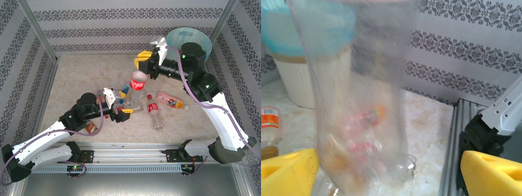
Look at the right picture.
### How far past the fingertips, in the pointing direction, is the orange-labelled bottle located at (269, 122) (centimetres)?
Approx. 27.2 cm

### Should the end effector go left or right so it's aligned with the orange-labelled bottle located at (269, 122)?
Left

